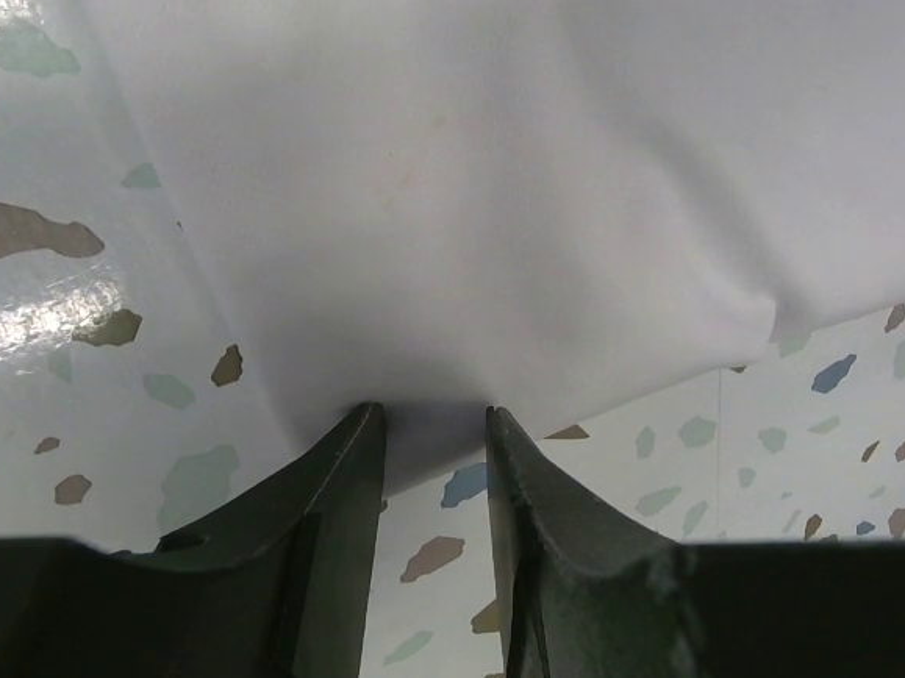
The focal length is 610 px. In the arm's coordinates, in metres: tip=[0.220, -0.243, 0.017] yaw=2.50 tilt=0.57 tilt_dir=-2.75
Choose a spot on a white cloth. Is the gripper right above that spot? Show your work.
White cloth: pixel (538, 175)
Where the gripper would land: (423, 402)
Error right in the picture ≈ 0.028 m
Error up in the picture ≈ 0.056 m
Picture right, in the arm's axes = (cos(yaw), sin(yaw)) = (cos(2.50), sin(2.50)) = (-0.801, 0.598)
Picture up, in the arm's axes = (-sin(yaw), cos(yaw)) = (-0.598, -0.801)
Move = error right · picture right + error up · picture up = 0.028 · (-0.801, 0.598) + 0.056 · (-0.598, -0.801) = (-0.056, -0.028) m
New position = tip + move = (0.220, -0.243) + (-0.056, -0.028) = (0.164, -0.271) m
Length of the move = √((-0.056)² + (-0.028)²) = 0.063 m
Lined up (within 0.02 m)? 0.063 ≥ 0.02, so no
